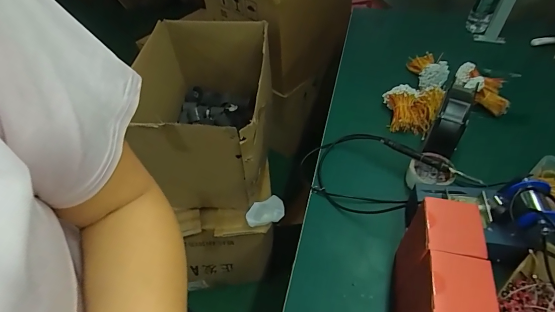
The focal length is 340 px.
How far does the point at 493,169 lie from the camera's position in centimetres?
115.6

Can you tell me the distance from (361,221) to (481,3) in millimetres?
844

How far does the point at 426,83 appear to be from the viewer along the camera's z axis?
916 mm

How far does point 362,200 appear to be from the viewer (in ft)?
2.278

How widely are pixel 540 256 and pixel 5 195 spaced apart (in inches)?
26.30

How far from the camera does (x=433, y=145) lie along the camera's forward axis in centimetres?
70.9

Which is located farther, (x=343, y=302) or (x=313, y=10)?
(x=313, y=10)

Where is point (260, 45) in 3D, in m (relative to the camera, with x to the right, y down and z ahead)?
(-0.054, -0.361, 1.102)

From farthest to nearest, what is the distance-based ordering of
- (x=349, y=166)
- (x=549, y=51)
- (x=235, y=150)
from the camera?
(x=549, y=51), (x=235, y=150), (x=349, y=166)

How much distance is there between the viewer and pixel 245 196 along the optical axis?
1.085 m

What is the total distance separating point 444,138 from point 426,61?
0.340 m

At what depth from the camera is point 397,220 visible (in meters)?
0.622

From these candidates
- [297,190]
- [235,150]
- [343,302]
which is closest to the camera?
[343,302]

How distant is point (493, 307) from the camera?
38.0cm

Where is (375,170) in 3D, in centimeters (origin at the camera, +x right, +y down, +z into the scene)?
(21.6, 3.1, 74.0)

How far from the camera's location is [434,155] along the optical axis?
0.711 m

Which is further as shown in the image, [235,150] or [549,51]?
[549,51]

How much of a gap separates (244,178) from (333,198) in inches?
14.70

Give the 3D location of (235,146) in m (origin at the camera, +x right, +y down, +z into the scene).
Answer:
(-0.108, -0.024, 0.876)

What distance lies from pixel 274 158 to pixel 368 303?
113.7 cm

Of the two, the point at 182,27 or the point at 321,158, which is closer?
the point at 321,158

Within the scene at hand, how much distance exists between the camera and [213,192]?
110.5cm

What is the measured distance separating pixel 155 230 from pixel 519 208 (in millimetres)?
547
